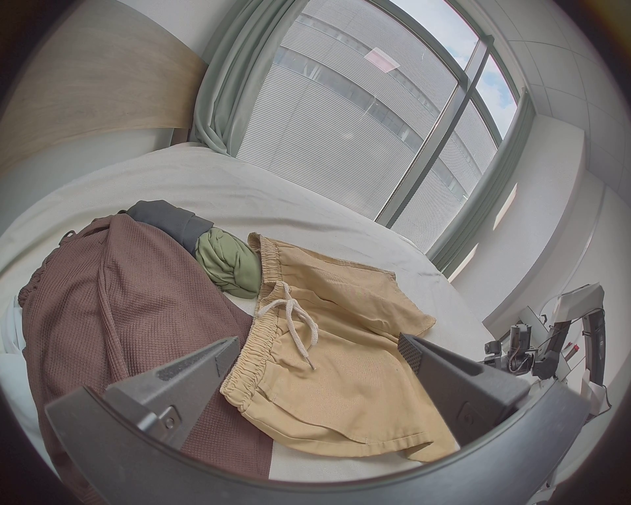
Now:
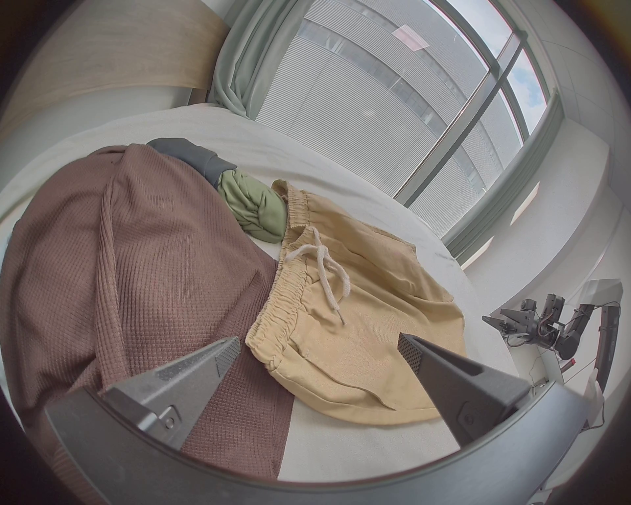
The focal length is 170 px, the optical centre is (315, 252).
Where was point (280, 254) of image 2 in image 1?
[255, 308]
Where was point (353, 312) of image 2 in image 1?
[323, 356]
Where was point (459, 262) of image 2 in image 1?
[446, 275]
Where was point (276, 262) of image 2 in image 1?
[251, 318]
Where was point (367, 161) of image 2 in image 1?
[346, 188]
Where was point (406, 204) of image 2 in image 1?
[389, 224]
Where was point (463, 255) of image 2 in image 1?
[450, 266]
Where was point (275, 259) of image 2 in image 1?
[251, 315]
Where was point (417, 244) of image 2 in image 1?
[398, 269]
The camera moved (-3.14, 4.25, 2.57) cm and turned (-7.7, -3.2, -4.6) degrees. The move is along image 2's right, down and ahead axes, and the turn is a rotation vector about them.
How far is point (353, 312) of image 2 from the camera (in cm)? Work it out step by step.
In image 1: (323, 356)
Lens distortion: too large to triangulate
Depth ≈ 21.2 cm
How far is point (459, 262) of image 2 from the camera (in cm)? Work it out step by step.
In image 1: (446, 275)
Lens distortion: too large to triangulate
Depth ≈ 167.4 cm
